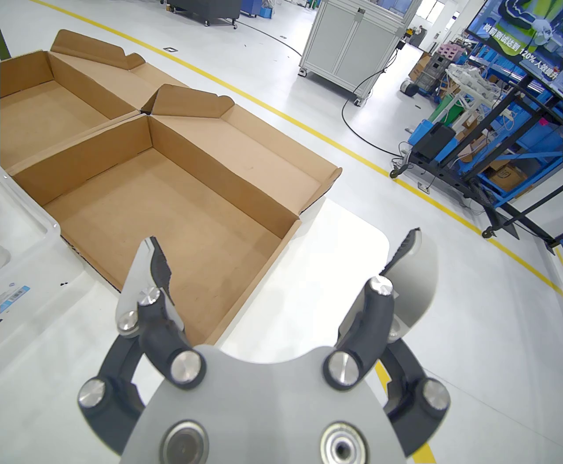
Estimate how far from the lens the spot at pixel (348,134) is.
The camera is 198.5 cm from the spot at pixel (348,134).

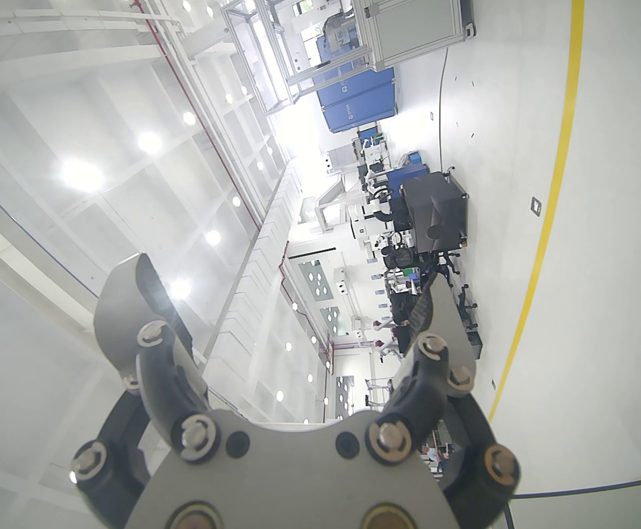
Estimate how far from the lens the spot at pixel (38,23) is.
The camera is 236.3 cm from the spot at pixel (38,23).

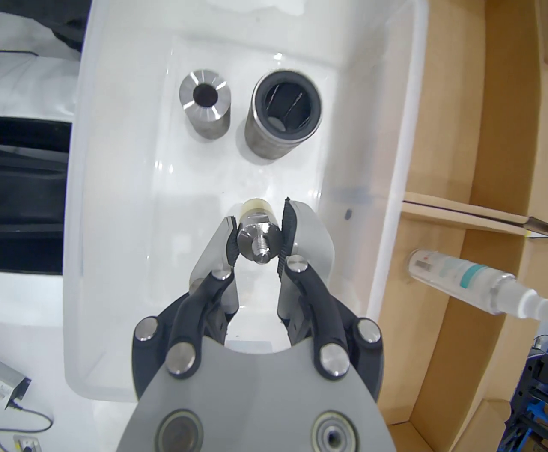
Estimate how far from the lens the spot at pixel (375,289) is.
The camera is 13.9 cm from the spot at pixel (375,289).

